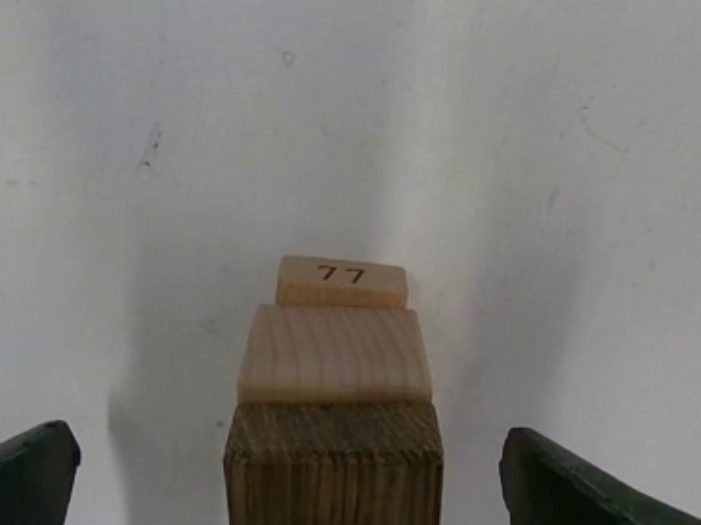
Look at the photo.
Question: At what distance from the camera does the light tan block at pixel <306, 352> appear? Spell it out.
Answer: One hundred twenty-two millimetres.

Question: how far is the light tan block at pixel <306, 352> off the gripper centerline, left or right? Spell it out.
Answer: Five millimetres to the right.

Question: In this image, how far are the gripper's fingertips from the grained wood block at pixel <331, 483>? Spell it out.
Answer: Forty-eight millimetres.

